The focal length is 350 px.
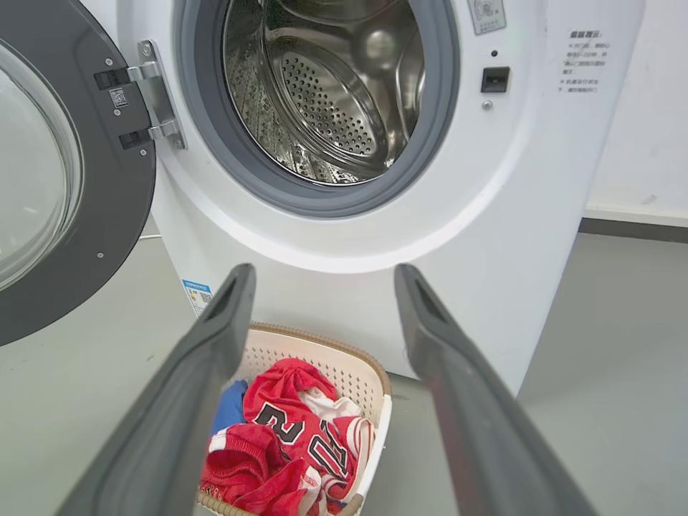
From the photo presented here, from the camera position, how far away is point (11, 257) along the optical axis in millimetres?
383

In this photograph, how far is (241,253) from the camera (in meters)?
0.56

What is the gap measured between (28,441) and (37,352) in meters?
0.25

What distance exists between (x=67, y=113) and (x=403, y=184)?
1.290 feet

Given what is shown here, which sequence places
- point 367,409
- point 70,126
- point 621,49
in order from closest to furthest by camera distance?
point 621,49
point 70,126
point 367,409

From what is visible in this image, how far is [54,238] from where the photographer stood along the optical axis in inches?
16.00

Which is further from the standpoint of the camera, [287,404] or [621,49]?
[287,404]

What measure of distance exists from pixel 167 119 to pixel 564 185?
0.49 m

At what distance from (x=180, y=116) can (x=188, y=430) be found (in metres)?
0.51

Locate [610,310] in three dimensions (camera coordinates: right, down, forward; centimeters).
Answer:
(53.4, 10.6, 73.7)

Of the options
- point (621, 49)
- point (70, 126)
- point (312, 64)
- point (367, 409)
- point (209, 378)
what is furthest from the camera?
point (312, 64)

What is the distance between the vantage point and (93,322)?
0.81 meters

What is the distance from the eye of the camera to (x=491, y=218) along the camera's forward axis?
1.280 ft

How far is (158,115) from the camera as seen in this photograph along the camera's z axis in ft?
1.51

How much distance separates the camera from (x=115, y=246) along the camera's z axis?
46.8 cm

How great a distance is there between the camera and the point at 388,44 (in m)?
0.68

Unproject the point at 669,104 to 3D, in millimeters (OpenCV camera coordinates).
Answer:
(673, -317, 747)

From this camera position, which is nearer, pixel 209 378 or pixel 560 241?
pixel 209 378

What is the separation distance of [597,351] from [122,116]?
847mm

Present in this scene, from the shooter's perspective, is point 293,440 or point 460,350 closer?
point 460,350

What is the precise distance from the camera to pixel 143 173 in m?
0.47

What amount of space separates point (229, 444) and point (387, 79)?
695 millimetres

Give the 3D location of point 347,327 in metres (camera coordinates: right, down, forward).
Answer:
(0.004, 0.113, 0.577)
